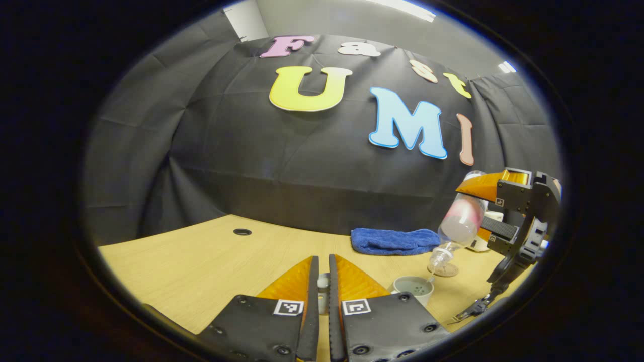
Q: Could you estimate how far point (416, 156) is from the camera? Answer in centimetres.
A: 56.2 cm
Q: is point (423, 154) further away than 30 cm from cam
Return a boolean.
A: True
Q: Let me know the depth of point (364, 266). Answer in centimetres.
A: 33.2 cm
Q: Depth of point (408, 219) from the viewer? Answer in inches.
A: 22.5 in
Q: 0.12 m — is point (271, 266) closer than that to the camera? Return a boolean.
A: False
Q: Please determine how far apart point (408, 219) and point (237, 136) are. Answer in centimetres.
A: 80.2 cm
